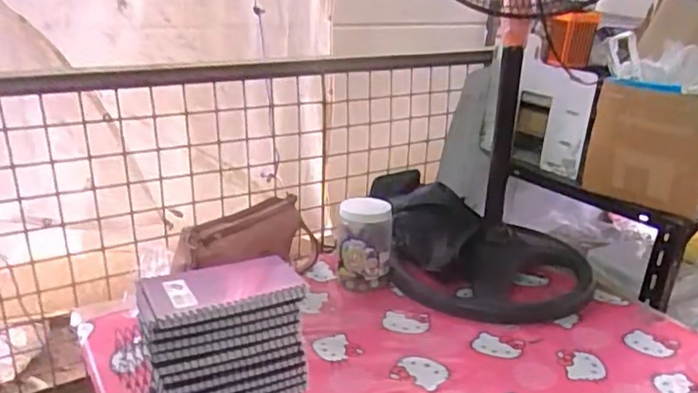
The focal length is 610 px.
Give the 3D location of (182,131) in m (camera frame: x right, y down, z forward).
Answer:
(-0.287, -0.110, 1.068)

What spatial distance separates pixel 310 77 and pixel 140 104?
1.048 feet

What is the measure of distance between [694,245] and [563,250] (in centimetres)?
43.0

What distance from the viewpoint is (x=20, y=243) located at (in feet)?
3.179

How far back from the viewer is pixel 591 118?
3.838 ft

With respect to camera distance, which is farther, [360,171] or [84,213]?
[360,171]

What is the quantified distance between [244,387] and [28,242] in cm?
61.7

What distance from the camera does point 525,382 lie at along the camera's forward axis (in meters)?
0.870

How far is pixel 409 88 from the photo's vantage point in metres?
1.322

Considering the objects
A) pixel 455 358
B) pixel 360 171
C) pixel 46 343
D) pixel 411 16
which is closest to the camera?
pixel 455 358

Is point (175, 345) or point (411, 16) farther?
point (411, 16)

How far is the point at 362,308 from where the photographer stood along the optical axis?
106.0cm

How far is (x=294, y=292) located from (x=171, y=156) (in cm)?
61.6

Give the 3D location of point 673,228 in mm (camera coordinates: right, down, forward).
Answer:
(572, 58, 1049)

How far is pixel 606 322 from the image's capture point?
1.022 meters

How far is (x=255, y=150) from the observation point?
3.804 feet

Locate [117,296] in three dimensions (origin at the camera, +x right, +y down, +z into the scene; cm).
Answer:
(-40.6, 17.8, 106.4)

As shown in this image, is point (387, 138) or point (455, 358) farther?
point (387, 138)

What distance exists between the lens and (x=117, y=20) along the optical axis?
186.4 cm

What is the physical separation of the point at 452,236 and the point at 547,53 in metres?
0.460

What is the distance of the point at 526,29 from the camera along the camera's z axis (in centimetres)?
105.7

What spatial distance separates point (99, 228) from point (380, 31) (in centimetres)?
210.3

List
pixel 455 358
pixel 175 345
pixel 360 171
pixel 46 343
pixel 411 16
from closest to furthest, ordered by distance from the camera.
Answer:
1. pixel 175 345
2. pixel 455 358
3. pixel 46 343
4. pixel 360 171
5. pixel 411 16
